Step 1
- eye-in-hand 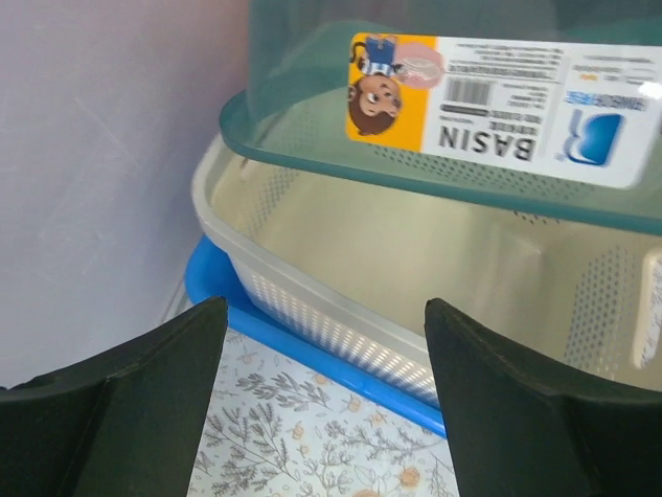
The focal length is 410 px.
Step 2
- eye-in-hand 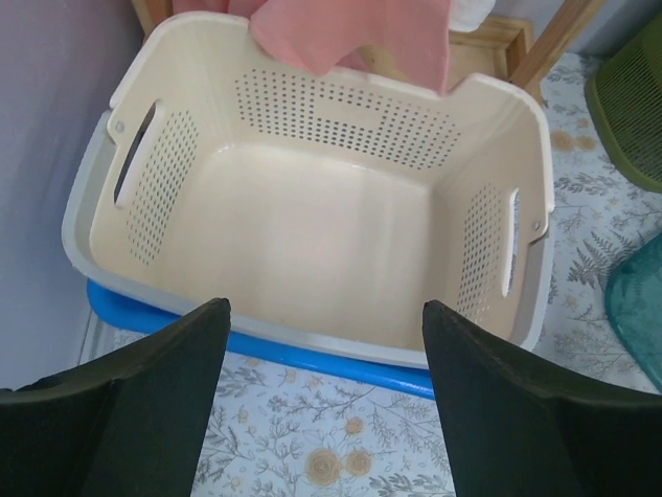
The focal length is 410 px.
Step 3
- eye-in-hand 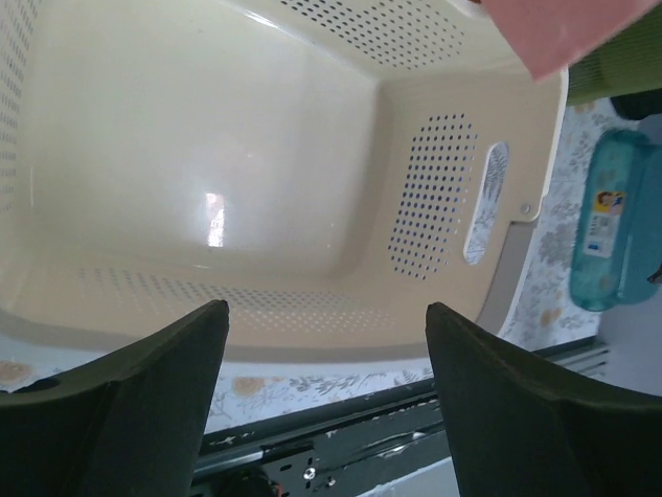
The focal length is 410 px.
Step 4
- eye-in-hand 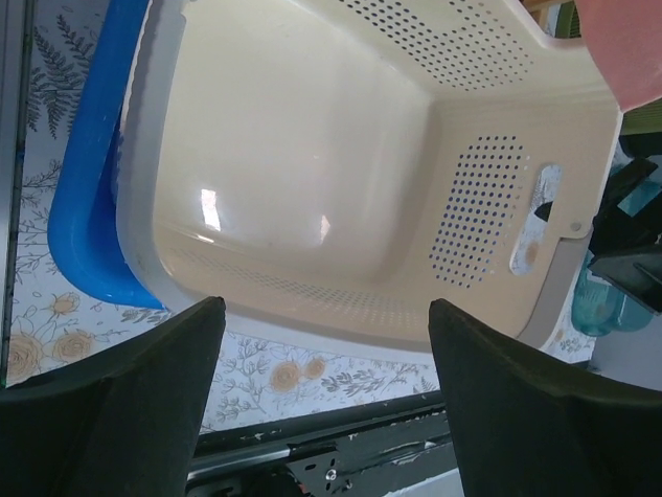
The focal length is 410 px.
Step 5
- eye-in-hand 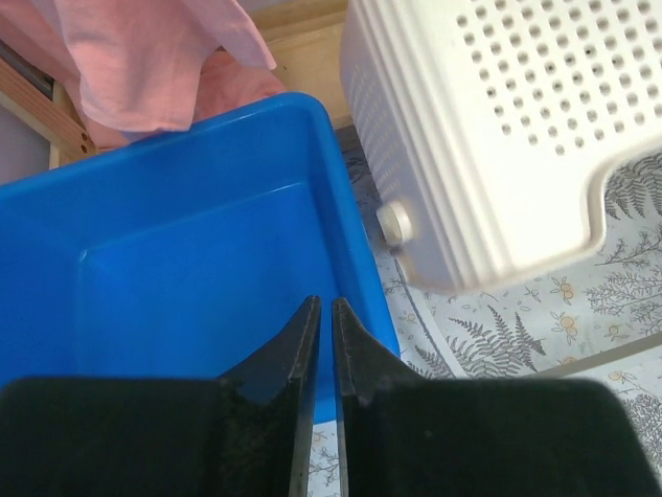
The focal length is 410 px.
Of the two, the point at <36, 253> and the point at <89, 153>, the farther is the point at <89, 153>.
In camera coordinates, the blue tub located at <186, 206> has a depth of 50.4 cm.
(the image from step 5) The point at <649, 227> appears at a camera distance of 42.8 cm.
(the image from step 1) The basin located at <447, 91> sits 17.0 cm from the camera.
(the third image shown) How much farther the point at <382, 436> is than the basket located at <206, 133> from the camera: 23.0 cm.
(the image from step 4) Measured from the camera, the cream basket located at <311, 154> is 41.3 cm away.
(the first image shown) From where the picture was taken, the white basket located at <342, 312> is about 27.3 cm away.
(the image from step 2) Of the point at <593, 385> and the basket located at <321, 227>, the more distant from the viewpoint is the basket located at <321, 227>.
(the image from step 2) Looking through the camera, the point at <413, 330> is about 49.1 cm away.
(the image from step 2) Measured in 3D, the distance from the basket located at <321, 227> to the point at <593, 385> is 45.6 cm.
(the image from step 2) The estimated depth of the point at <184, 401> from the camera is 10.4 cm.
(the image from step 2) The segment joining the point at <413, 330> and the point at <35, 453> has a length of 46.4 cm.
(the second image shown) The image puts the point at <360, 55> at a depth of 40.2 cm.
